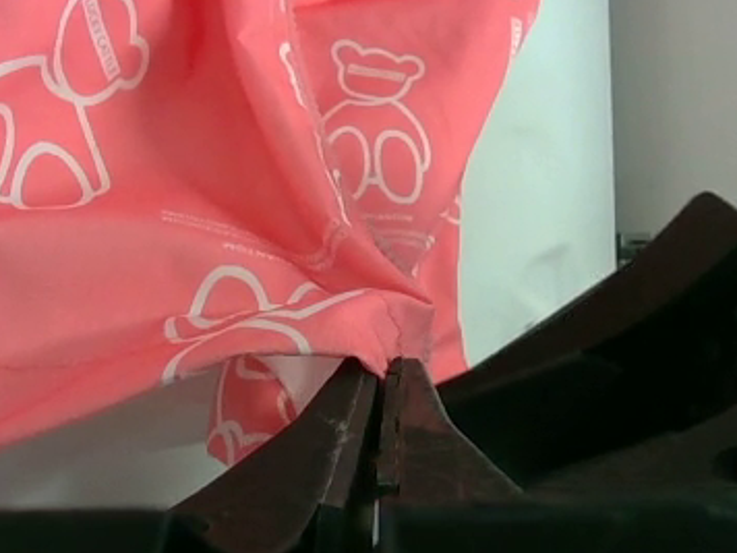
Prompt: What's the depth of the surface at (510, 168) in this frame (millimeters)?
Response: Maybe 476 millimetres.

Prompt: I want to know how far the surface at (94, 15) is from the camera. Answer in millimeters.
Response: I'd estimate 188 millimetres.

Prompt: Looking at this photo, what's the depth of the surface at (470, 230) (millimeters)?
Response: It's roughly 425 millimetres from the lens.

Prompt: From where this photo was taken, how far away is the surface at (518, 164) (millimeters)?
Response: Somewhere near 487 millimetres.

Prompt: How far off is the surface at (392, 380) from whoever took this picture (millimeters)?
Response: I'd say 125 millimetres.

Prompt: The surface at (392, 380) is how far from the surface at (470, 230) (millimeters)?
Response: Roughly 306 millimetres in a straight line.

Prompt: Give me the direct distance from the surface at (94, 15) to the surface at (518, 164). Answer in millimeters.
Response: Best guess: 336 millimetres.

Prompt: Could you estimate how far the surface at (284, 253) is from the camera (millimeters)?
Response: About 192 millimetres from the camera.

